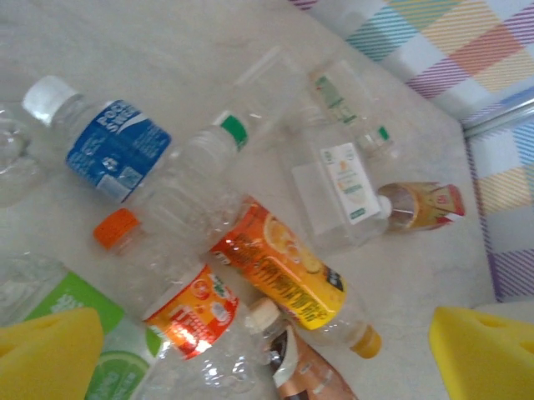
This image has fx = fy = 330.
**Quick sanity check: is the orange-labelled bottle at pixel column 284, row 270 closer than 40 cm to the end effector tips? Yes or no?**
yes

**Before grasping the blue-labelled bottle at pixel column 113, row 150, what lateral and vertical alignment move is needed? Use centimetres. Just the number. Positive means right and up.**
[-10, +1]

**hmm, the red-labelled bottle at pixel column 197, row 317... left of my hand or right?**
left

**Would the blue-labelled bottle at pixel column 113, row 150 remain out ahead of the end effector after it moves 20 cm forward? Yes or no?**
no

**The red-labelled bottle at pixel column 197, row 317 — how far ahead of the fingertips along the approach axis? Use centimetres. Just the number.**
9

